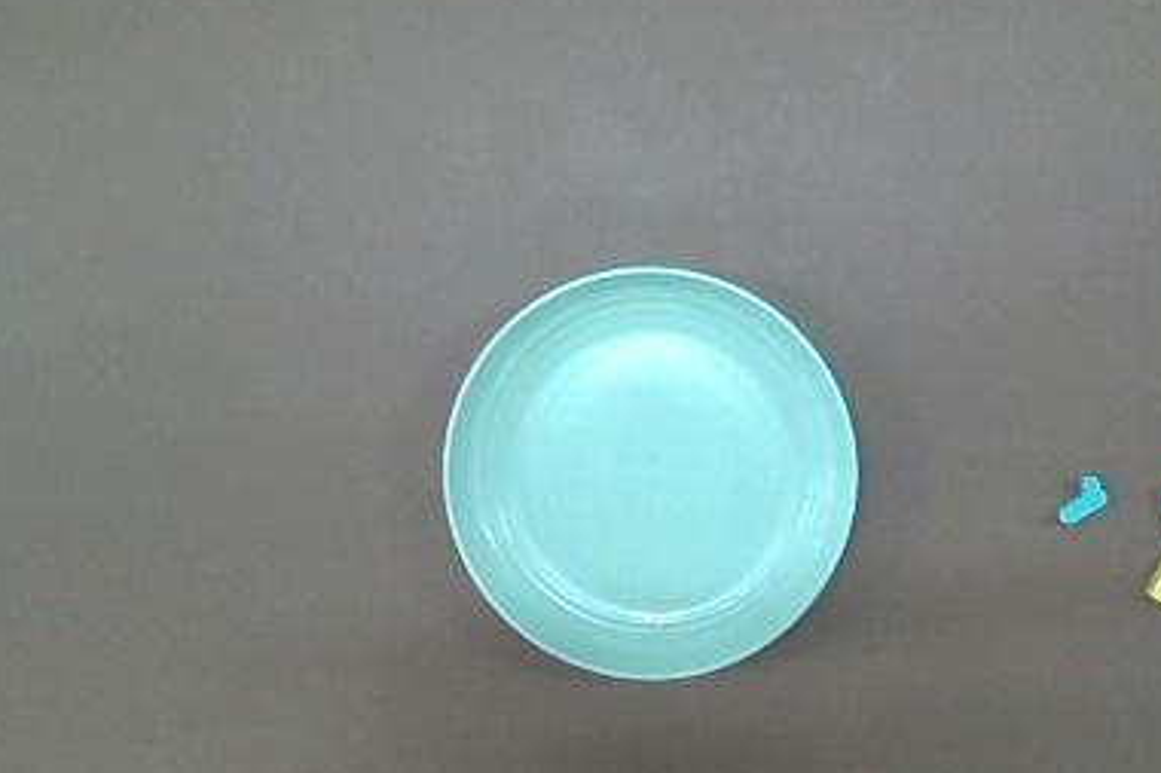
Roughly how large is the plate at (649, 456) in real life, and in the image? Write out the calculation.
Actual span: about 19.6 cm
Edge pixels: (444, 473), (857, 473)
Apparent span = 857 - 444 = 413 px
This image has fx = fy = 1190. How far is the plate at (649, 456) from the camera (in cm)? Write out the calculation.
Depth = focal length * actual span / apparent span = 1190 * 19.6 / 413 = 56.5 cm
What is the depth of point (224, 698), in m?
0.60
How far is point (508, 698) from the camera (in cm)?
59.6
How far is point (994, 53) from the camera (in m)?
0.57
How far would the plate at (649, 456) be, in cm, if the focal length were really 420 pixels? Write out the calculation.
Depth = focal length * actual span / apparent span = 420 * 19.6 / 413 = 19.9 cm
